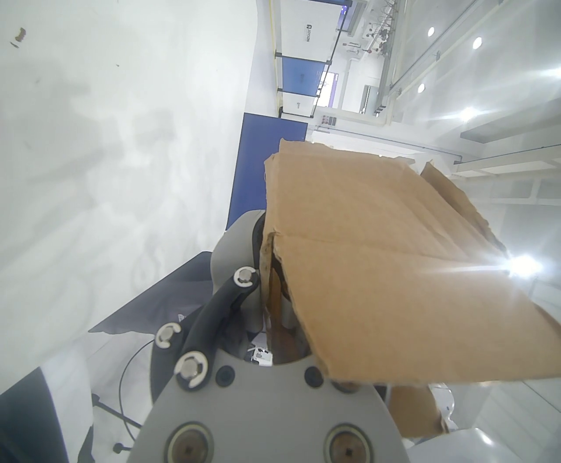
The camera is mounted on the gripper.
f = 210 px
Query: Say the depth of the carton at (x=372, y=245). Tell me briefly.
Result: The carton at (x=372, y=245) lies at roughly 8.7 cm from the camera.
Query: Please report the distance between the lens and pixel (x=325, y=335). Tell me briefly.
Result: In this image, the depth of pixel (x=325, y=335) is roughly 6.5 cm.
Query: Guess how far pixel (x=74, y=308) is from the lens. Tell me briefly.
Result: In camera coordinates, pixel (x=74, y=308) has a depth of 16.6 cm.
Query: From this vantage point, how far off is pixel (x=90, y=109)? Tell me briefly.
Result: Measured from the camera, pixel (x=90, y=109) is 14.7 cm away.
